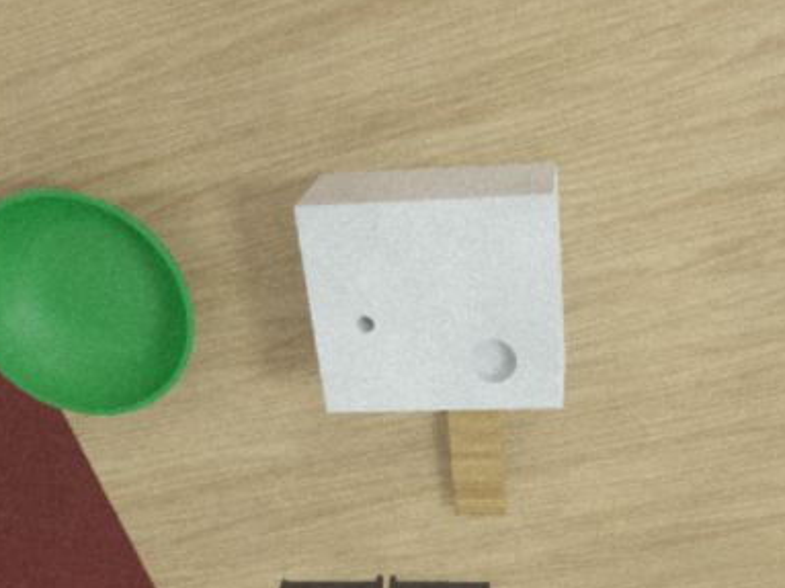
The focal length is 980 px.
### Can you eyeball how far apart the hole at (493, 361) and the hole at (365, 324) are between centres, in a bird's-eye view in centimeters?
5.1 cm

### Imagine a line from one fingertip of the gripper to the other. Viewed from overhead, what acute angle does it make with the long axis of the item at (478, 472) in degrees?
85°

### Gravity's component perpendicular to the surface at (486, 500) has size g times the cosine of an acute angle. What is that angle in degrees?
0°

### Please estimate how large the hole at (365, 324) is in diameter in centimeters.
0.7 cm

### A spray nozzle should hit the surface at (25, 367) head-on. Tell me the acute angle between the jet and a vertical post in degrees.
61°

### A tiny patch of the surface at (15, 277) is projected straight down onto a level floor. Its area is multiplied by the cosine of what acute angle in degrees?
42°

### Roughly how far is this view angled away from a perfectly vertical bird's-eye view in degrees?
24°

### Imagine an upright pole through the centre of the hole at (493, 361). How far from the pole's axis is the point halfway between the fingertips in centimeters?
6.4 cm

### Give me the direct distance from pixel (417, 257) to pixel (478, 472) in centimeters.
12.1 cm

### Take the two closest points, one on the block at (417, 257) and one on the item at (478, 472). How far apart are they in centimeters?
0.8 cm

